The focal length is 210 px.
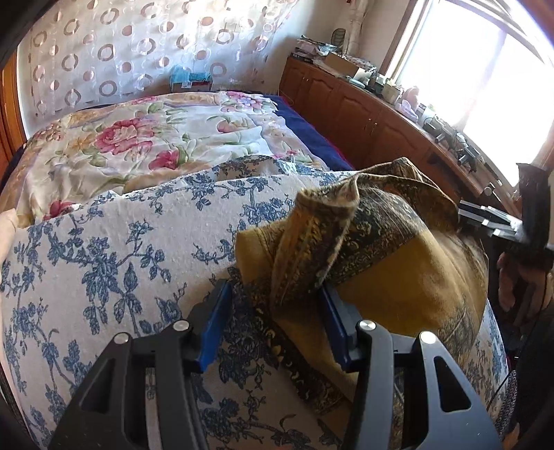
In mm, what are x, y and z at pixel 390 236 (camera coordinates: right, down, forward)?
(70, 4, 115)

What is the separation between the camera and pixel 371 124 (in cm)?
113.5

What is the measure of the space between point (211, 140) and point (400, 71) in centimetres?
169.9

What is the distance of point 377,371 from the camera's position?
0.050m

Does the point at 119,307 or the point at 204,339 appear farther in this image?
the point at 119,307

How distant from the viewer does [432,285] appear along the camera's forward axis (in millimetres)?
100

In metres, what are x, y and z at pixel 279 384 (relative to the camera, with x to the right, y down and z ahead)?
(0.002, 0.088, 0.098)

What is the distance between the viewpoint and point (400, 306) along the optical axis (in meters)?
0.103

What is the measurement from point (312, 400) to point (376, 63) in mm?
2042

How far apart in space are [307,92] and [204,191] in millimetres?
1757

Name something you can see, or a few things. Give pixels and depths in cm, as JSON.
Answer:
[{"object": "wooden cabinet", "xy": [364, 118], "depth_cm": 116.0}, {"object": "mustard-gold patterned garment", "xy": [398, 273], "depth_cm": 11.0}, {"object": "floral quilt", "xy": [139, 142], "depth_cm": 59.1}]

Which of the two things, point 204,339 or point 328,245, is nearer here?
point 204,339

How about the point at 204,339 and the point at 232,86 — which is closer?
the point at 204,339

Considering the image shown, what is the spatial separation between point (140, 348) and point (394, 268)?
13.5 cm

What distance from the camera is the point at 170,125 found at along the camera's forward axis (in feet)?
2.287

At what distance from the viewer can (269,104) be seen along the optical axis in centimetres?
103.0

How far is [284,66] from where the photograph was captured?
156.6 centimetres

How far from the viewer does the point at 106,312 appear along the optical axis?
91 mm
